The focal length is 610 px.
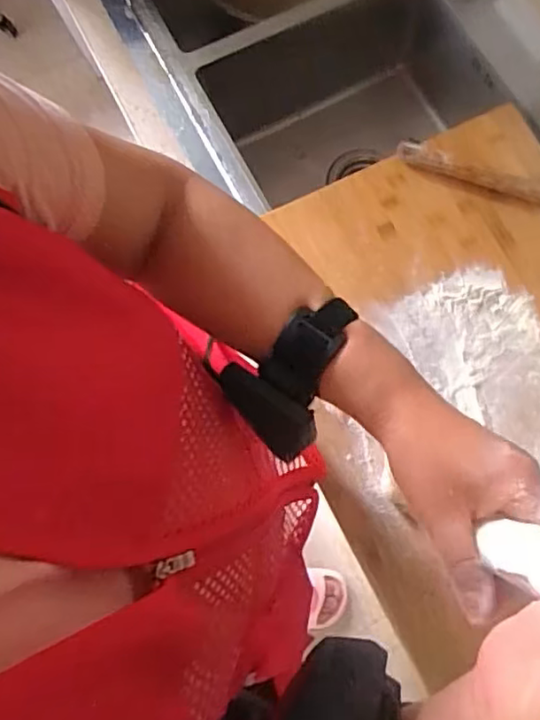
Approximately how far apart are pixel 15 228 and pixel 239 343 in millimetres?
183

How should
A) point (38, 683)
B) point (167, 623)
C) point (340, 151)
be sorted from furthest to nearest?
point (340, 151) → point (167, 623) → point (38, 683)

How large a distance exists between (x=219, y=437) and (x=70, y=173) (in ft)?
0.604

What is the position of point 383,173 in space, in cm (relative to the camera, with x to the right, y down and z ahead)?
(12.7, -20.8, 64.1)

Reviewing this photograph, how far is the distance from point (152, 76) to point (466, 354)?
1.654ft

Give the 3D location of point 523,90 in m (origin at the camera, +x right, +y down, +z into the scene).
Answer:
(0.341, -0.361, 0.738)

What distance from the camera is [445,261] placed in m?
0.637

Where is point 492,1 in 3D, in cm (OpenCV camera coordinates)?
(28.3, -45.6, 68.7)

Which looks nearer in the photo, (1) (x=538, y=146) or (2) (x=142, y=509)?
(2) (x=142, y=509)

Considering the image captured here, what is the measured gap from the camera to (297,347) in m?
0.391

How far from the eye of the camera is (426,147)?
0.629 m

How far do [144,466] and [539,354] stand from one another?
1.452 ft

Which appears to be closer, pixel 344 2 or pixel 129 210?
pixel 129 210

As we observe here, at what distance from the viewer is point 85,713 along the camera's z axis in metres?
0.271

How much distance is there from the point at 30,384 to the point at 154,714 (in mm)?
160

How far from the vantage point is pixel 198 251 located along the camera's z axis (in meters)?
0.398

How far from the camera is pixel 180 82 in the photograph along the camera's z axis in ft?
2.360

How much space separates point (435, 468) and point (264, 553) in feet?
0.572

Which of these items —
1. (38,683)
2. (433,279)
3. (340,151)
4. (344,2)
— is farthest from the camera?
(340,151)

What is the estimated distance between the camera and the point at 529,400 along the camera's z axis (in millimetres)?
605

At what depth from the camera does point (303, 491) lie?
0.572 m

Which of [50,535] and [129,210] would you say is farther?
[129,210]

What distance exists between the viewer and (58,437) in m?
0.285
